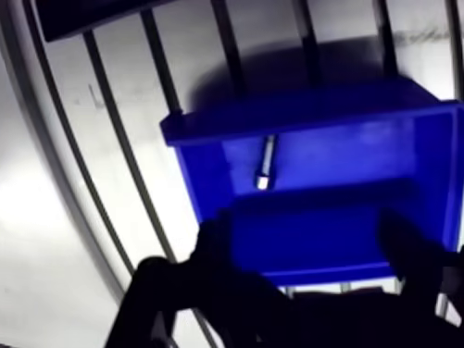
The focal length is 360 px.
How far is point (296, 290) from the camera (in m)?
0.301
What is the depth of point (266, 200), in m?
0.266
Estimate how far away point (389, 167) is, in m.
0.239
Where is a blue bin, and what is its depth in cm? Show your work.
Position in the image: (369, 156)
Endpoints: (310, 90), (334, 281)
Span in pixels = √((334 − 310)² + (281 − 90)²) = 193 px
True span ≈ 11.5 cm
Distance = focal length × true span / span in pixels = 360 × 11.5 / 193 = 21.5 cm
